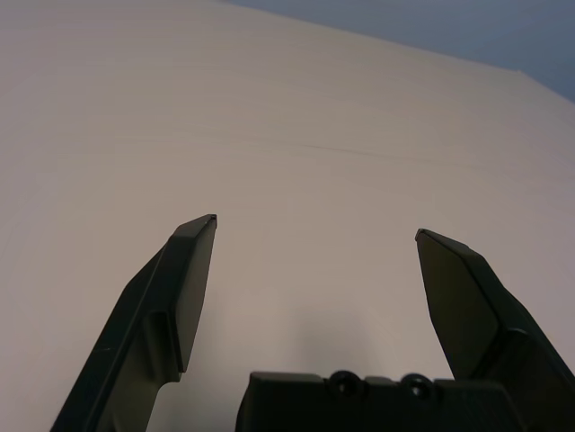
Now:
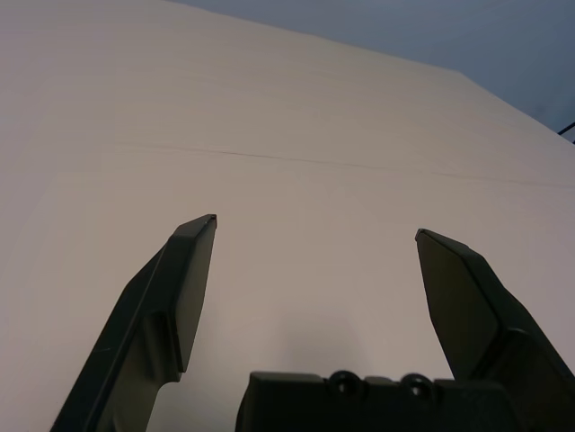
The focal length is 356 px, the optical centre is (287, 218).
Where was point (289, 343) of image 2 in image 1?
[384, 317]
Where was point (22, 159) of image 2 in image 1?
[134, 147]
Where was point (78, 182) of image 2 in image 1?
[183, 167]
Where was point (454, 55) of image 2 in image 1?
[512, 52]
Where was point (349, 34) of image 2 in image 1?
[405, 32]
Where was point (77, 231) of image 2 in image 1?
[190, 210]
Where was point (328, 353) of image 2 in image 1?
[420, 328]
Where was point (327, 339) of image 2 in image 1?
[417, 316]
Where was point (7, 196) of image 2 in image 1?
[129, 178]
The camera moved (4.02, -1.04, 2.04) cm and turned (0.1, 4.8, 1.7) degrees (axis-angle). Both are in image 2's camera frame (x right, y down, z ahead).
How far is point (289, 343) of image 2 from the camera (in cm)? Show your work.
In image 1: (384, 317)
Lens distortion: small
With the camera's turn undone = (384, 317) rotated by (-0.1, -4.8, -1.7) degrees = (355, 313)
Shift in x = 355 − 289 = 66 px
Pixels from centre = 355 − 287 = 68 px
Depth = (focal length × move right − pixels from centre × move ahead) ÷ shift = (356 × 4.02 − 68 × 2.04) ÷ 66 = (1431.12 − 138.72) ÷ 66 = 1292.4 ÷ 66 = 19.6 cm
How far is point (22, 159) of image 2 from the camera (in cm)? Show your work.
In image 1: (134, 147)
Lens distortion: small
With the camera's turn undone = (134, 147) rotated by (-0.1, -4.8, -1.7) degrees = (95, 150)
Shift in x = 95 − 22 = 73 px
Pixels from centre = 95 − 287 = -192 px
Depth = (focal length × move right − pixels from centre × move ahead) ÷ shift = (356 × 4.02 − (-192) × 2.04) ÷ 73 = (1431.12 − (-391.68)) ÷ 73 = 1822.8 ÷ 73 = 25.0 cm
